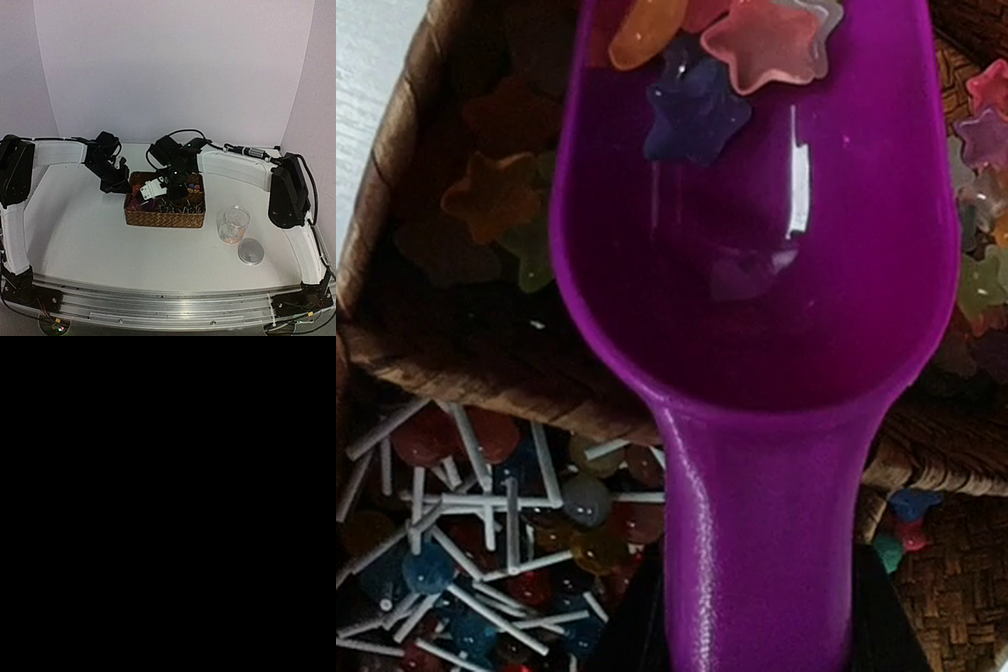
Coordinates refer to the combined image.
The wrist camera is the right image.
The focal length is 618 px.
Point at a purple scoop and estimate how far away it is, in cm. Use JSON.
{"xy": [756, 216], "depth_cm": 10.5}
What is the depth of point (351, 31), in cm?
11.9
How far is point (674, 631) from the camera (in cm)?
6.3
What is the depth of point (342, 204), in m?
0.129
